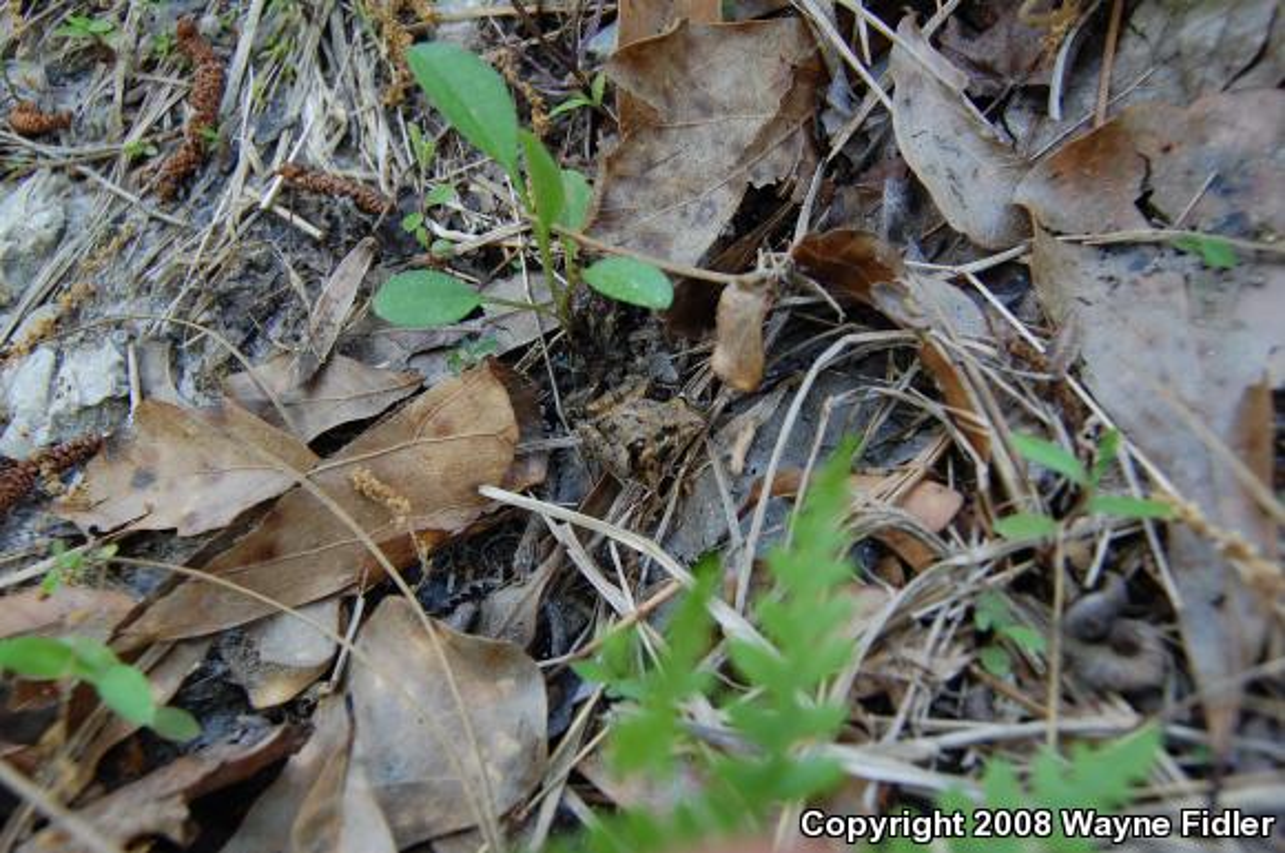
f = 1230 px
<question>The small green leaf at (468, 98) width? A rough figure will do.</question>
<answer>12 millimetres</answer>
<question>how long is the small green leaf at (468, 98)
A rough figure will do.</question>
<answer>30 millimetres</answer>
<question>How far does the curled dry leaf at (373, 492) extend at its longest?
A) 80 millimetres
B) 40 millimetres</question>
<answer>A)</answer>
<question>Tell me the distance from the camera to the small green leaf at (468, 98).
A) 54 millimetres
B) 110 millimetres
C) 223 millimetres</question>
<answer>C)</answer>
